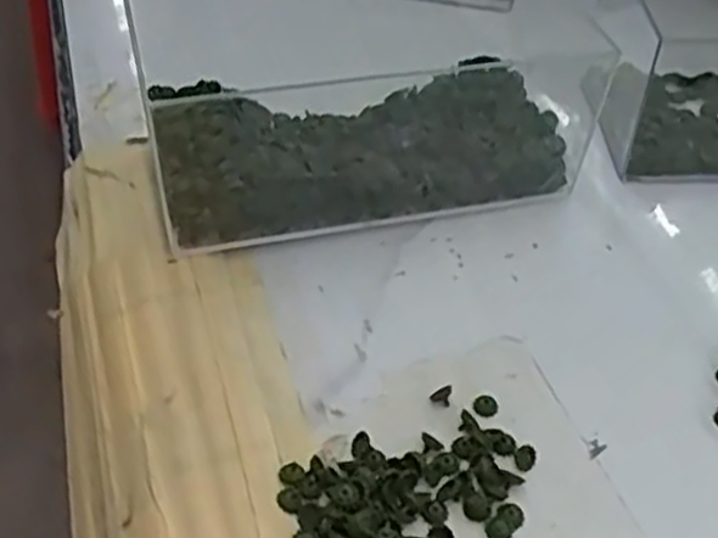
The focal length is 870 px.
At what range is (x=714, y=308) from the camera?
32.7cm

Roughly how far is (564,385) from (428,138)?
129mm

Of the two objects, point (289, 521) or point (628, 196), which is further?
point (628, 196)

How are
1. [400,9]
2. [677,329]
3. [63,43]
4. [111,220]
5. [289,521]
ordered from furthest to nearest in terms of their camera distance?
[400,9]
[63,43]
[111,220]
[677,329]
[289,521]

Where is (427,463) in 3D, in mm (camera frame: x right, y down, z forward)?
(22, 62, 280)

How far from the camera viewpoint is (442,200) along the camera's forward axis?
355 millimetres

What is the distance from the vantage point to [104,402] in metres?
0.298

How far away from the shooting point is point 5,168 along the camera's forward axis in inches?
52.72

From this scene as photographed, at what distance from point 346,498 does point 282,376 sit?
6.0 centimetres

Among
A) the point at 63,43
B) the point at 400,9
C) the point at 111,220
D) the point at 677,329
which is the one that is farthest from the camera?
the point at 400,9

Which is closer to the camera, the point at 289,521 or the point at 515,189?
the point at 289,521

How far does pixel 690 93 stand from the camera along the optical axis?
42.6 centimetres

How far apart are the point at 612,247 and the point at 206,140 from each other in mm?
170

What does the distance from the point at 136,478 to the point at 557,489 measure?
132 millimetres

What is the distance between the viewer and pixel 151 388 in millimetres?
293

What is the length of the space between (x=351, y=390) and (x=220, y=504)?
0.207ft

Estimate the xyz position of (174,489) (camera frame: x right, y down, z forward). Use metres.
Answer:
(-0.056, 0.067, 0.269)

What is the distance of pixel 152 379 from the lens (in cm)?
29.6

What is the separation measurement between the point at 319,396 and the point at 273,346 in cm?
2.8

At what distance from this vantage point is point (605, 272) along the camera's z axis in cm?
34.3

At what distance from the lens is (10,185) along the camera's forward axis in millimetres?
1371

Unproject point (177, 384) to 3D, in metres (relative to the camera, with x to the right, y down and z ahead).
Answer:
(-0.061, 0.038, 0.294)

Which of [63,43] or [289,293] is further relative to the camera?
[63,43]
